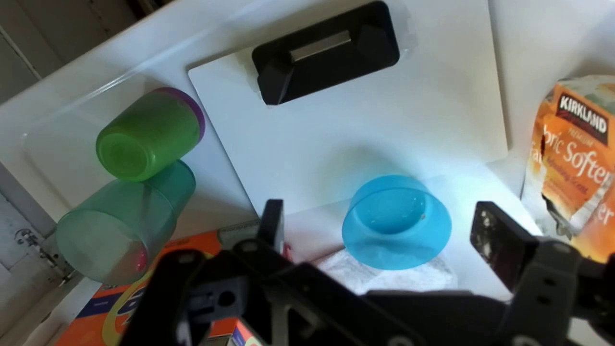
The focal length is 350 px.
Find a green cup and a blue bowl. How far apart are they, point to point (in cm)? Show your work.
Green cup: at (154, 131), depth ≈ 32.5 cm
Blue bowl: at (393, 221), depth ≈ 43.8 cm
Difference across the image ≈ 26.6 cm
Depth difference = 43.8 − 32.5 = 11.3 cm
Distance = √(difference across the image² + depth difference²) = √(26.6² + 11.3²) = 28.9 cm
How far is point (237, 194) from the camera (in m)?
0.447
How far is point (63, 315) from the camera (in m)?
0.588
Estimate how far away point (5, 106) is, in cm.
41.7
